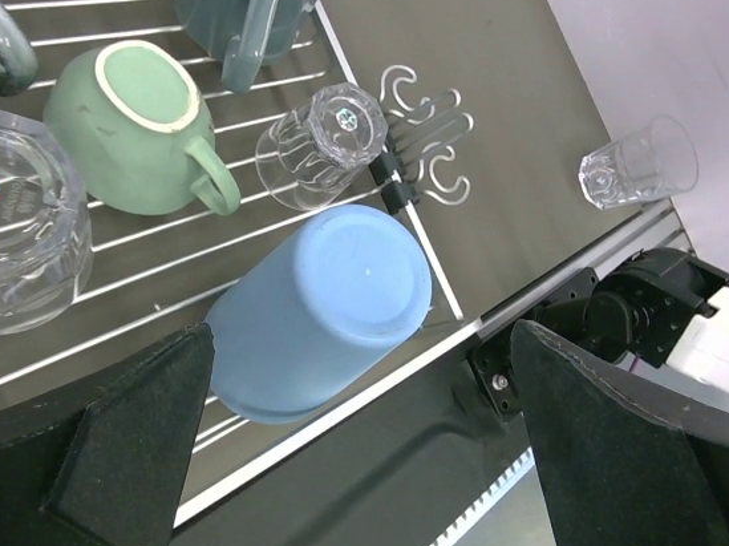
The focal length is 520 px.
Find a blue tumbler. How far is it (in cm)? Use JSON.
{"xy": [324, 300], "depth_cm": 19.1}
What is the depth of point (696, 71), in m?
0.584
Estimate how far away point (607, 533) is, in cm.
9.1
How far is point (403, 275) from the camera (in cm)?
20.9
